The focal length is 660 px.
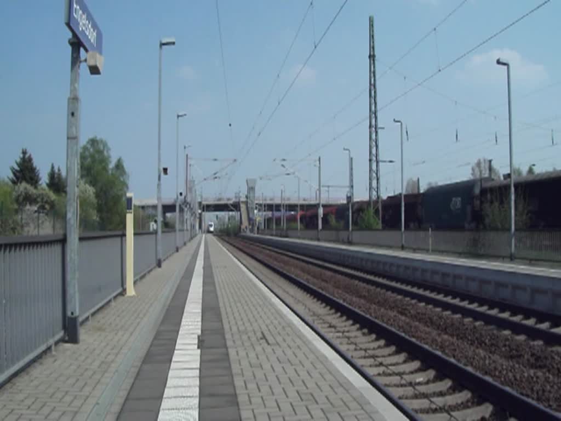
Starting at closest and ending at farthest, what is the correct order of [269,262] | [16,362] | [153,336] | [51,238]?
[16,362] < [51,238] < [153,336] < [269,262]

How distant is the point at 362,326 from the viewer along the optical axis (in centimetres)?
1316

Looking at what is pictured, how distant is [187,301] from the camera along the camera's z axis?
17.3 m

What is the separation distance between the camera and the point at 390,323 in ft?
43.5

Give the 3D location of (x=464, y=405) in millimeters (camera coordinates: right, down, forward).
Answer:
(1951, 2073, 7016)

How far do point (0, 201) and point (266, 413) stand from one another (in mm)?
13056

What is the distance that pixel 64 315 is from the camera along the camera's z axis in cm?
1023

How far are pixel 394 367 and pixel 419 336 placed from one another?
225 centimetres

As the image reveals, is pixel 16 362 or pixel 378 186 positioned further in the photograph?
pixel 378 186

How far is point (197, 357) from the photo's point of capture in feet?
31.3

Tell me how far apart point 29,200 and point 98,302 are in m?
20.3

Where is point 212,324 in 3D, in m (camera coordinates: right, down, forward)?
(-1.34, 2.23, 12.98)

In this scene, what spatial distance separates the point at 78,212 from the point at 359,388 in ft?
18.2

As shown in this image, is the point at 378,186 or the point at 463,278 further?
the point at 378,186

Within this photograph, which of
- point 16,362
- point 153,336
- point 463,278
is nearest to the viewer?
point 16,362

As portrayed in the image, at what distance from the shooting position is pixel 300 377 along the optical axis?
8.08 m

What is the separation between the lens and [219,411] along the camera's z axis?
262 inches

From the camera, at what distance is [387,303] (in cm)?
1702

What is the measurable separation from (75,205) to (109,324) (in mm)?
3093

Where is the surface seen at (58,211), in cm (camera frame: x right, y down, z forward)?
(-543, 2, 1619)

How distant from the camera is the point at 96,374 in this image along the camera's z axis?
8203 millimetres

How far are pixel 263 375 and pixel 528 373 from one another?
3.36 meters

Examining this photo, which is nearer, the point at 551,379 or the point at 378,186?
the point at 551,379
